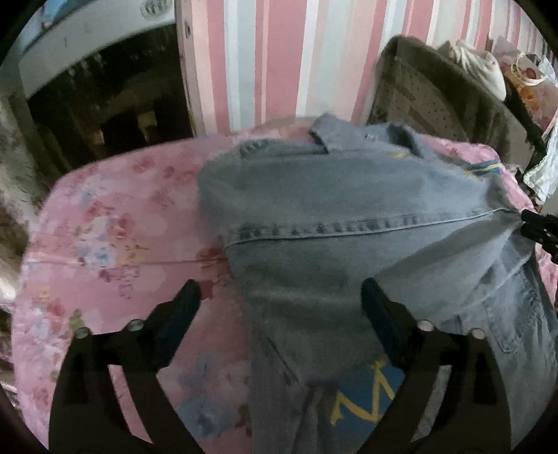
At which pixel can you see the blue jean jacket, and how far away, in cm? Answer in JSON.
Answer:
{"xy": [348, 216], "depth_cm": 14.5}

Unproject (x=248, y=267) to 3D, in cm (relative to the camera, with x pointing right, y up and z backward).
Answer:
(-1.8, -2.6, -12.5)

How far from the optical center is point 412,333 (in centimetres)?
6.3

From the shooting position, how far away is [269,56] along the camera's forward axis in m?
0.518

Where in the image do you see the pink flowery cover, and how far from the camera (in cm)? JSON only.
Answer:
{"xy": [104, 227], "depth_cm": 16.7}

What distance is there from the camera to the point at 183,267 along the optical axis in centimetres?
15.2

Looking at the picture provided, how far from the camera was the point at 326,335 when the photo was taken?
0.102 metres

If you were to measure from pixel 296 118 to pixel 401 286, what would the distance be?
749 millimetres

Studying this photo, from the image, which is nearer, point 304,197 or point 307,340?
point 307,340

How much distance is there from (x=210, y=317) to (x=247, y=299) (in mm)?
38

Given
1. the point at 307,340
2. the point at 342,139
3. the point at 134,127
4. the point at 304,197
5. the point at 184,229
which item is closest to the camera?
the point at 307,340

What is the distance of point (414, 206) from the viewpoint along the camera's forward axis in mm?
153

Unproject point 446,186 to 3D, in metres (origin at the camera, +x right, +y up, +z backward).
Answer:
(0.165, 0.037, -0.163)

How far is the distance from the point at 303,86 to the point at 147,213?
67.8cm

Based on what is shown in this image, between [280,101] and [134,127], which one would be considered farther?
[280,101]

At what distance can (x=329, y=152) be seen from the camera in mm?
185

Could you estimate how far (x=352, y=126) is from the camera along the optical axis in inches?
8.55

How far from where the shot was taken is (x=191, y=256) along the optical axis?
15.8 cm

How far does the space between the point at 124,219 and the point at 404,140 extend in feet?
1.169
